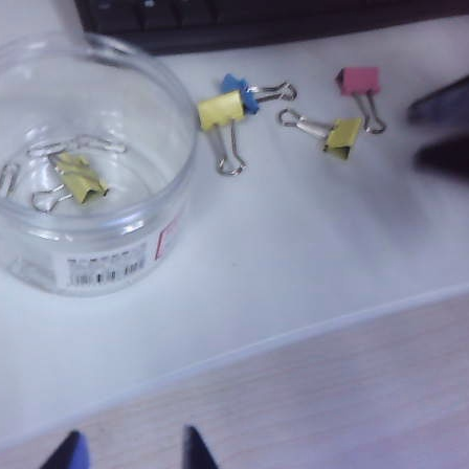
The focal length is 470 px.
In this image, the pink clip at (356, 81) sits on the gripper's right.
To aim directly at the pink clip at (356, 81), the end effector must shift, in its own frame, up.
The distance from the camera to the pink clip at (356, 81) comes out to 31.5 centimeters.
